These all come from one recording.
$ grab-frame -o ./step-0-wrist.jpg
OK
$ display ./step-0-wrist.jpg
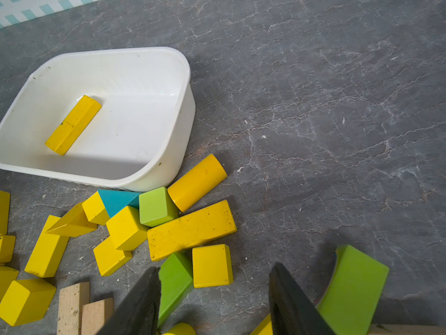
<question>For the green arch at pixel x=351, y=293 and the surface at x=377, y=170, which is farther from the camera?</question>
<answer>the surface at x=377, y=170</answer>
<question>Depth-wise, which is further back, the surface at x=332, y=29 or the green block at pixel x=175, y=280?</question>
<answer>the surface at x=332, y=29</answer>
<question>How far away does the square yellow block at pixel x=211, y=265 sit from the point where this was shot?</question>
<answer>approximately 17.5cm</answer>
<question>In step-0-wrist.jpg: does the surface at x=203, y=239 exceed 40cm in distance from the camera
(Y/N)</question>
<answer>N</answer>
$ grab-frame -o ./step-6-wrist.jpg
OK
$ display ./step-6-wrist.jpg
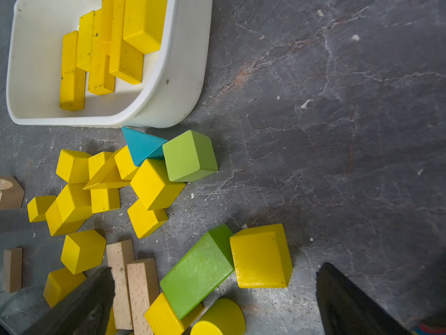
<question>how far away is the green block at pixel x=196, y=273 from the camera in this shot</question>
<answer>approximately 14.4cm</answer>
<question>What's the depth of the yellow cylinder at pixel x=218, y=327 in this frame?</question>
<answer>approximately 13.5cm</answer>
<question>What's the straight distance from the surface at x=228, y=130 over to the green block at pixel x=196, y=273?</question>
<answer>approximately 10.5cm</answer>
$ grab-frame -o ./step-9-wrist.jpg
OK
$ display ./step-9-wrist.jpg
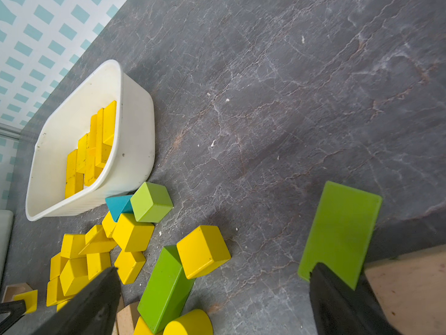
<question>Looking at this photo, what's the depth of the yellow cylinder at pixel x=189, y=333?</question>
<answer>approximately 15.8cm</answer>
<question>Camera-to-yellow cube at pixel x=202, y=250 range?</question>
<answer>approximately 16.5cm</answer>
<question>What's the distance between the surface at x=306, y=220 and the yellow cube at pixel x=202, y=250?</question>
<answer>approximately 8.4cm</answer>
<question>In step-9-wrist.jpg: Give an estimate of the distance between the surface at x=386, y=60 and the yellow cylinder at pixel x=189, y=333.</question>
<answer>approximately 24.1cm</answer>
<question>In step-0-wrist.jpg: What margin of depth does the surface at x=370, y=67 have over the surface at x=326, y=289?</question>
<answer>approximately 9.4cm</answer>
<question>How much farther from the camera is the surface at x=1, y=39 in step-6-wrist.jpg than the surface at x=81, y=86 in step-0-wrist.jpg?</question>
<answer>9.1cm</answer>
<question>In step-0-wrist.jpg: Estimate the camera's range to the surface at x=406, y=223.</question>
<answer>approximately 18.9cm</answer>
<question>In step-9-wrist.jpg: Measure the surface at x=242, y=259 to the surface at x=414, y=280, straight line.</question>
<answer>approximately 10.8cm</answer>
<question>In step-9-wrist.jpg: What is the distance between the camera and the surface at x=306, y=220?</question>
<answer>approximately 15.9cm</answer>
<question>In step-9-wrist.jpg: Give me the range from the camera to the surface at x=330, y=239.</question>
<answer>approximately 12.3cm</answer>
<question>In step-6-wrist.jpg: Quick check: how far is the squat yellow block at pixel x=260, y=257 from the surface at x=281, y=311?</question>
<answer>approximately 5.2cm</answer>
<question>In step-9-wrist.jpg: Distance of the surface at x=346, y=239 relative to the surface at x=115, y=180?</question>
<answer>approximately 21.2cm</answer>
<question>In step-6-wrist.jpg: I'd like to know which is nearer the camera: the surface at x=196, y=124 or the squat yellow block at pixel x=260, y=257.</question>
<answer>the squat yellow block at pixel x=260, y=257</answer>
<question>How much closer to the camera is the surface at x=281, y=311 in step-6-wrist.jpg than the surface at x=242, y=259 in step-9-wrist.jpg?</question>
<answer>3.0cm</answer>
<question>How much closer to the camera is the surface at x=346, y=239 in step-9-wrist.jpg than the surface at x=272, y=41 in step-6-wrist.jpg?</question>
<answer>4.0cm</answer>
